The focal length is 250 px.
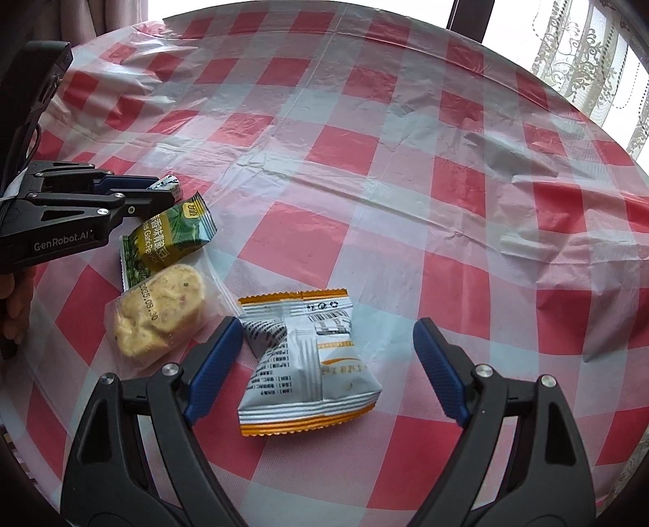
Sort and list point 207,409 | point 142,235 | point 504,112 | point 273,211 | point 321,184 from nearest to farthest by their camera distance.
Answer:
point 207,409
point 142,235
point 273,211
point 321,184
point 504,112

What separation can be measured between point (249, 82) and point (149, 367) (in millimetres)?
320

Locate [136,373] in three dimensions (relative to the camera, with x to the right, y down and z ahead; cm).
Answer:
(-10.0, 6.3, 8.9)

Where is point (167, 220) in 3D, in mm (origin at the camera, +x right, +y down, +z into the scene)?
(-104, -20, 135)

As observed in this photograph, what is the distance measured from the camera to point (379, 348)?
4.83 inches

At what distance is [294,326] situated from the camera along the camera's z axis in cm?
10.4

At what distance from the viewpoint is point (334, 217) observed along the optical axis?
0.172 metres

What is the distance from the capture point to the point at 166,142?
0.211m

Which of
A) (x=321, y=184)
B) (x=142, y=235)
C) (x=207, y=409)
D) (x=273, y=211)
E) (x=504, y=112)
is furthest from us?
(x=504, y=112)

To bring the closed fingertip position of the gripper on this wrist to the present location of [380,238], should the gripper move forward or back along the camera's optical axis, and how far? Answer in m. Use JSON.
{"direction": "forward", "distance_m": 0.037}

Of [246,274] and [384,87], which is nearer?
[246,274]

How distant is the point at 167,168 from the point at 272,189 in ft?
0.359

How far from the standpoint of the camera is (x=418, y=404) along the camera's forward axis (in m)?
0.106

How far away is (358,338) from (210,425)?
0.089m

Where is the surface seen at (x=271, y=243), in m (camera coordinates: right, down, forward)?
(-0.035, -0.005, 0.153)

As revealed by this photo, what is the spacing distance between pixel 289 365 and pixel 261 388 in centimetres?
1.5

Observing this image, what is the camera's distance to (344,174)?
0.648ft

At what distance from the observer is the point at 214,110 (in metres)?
0.245

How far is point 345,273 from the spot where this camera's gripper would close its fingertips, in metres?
0.031

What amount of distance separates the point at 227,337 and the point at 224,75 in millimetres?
342

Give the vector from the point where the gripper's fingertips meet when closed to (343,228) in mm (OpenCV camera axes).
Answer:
(9, -52, 39)

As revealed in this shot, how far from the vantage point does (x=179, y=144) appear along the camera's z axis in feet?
0.685

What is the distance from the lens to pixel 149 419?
0.259 feet

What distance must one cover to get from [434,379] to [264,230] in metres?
0.130

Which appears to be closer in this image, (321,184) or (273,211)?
(273,211)

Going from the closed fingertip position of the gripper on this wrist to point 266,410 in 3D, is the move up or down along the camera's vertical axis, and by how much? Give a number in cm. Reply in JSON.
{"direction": "down", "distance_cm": 2.2}

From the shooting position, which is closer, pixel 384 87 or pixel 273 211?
pixel 273 211
